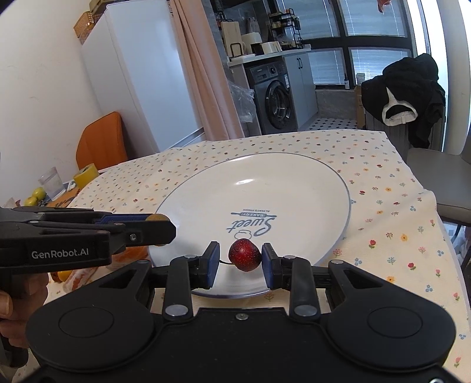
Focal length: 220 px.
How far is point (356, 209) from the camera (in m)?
0.21
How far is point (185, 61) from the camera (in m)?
1.01
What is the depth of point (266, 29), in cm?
213.6
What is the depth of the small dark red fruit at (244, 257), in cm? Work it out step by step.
True size: about 2.0 cm
Edge pixels: (239, 269), (251, 241)
Size in pixels = sqrt((251 - 239)^2 + (269 - 241)^2) = 30 px
Distance from the camera = focal length * true size / size in pixels = 220 * 2.0 / 30 = 14.7 cm
